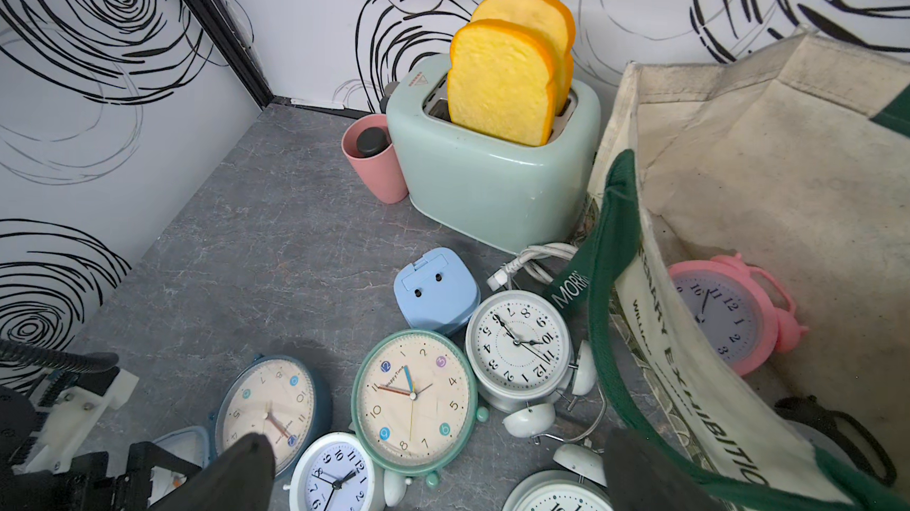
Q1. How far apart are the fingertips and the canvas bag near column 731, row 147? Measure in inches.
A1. 14.6

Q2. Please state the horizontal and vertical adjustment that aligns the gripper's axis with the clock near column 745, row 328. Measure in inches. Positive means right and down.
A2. [11.0, 4.6]

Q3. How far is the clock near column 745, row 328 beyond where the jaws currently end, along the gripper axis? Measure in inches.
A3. 7.7

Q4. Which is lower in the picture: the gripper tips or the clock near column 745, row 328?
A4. the gripper tips

